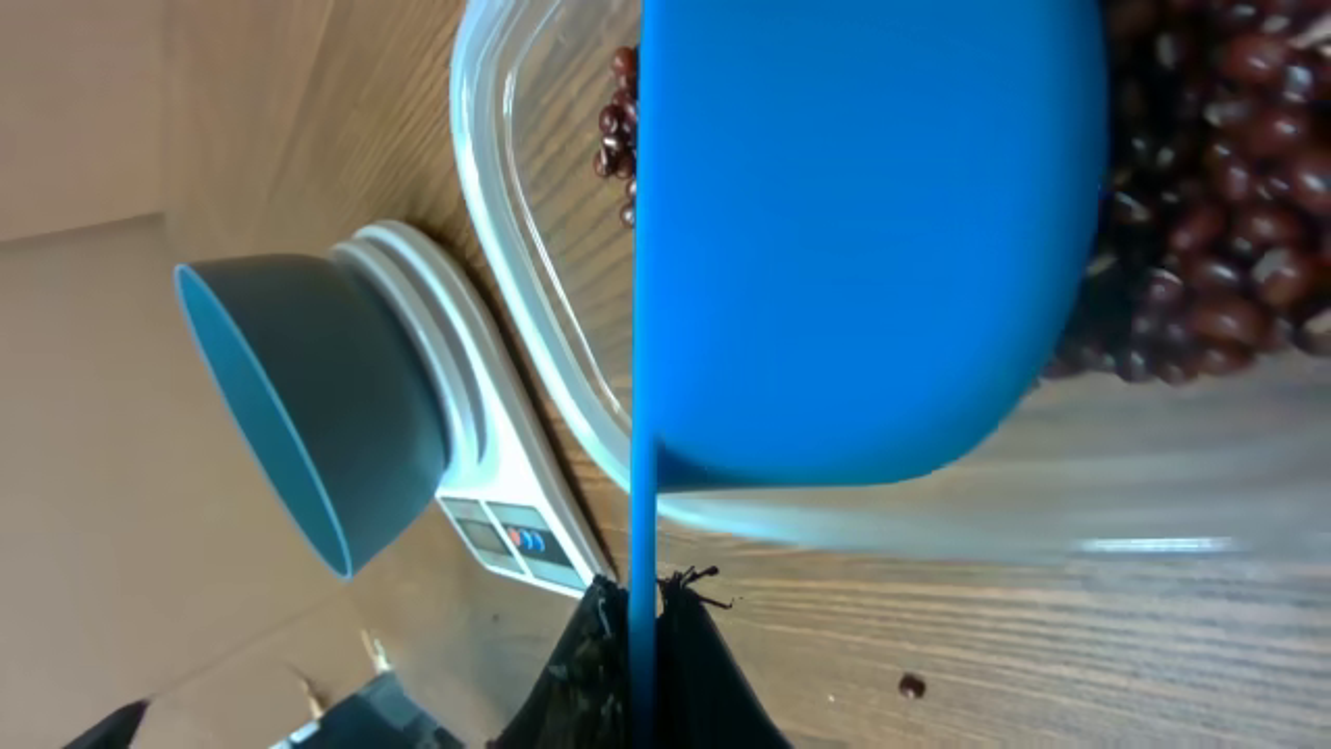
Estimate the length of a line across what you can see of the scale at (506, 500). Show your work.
Actual size ~ 21.3 cm
Opposite edges: (378, 223), (547, 587)
Size in pixels = sqrt((547 - 378)**2 + (587 - 223)**2) = 401 px
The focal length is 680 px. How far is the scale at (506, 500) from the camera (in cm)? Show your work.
Depth = focal length * actual size / size in pixels = 680 * 21.3 / 401 = 36.1 cm
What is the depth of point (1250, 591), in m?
0.138
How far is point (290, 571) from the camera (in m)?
1.023
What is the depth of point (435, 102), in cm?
29.1
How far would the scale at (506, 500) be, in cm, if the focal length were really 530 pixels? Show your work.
Depth = focal length * actual size / size in pixels = 530 * 21.3 / 401 = 28.2 cm
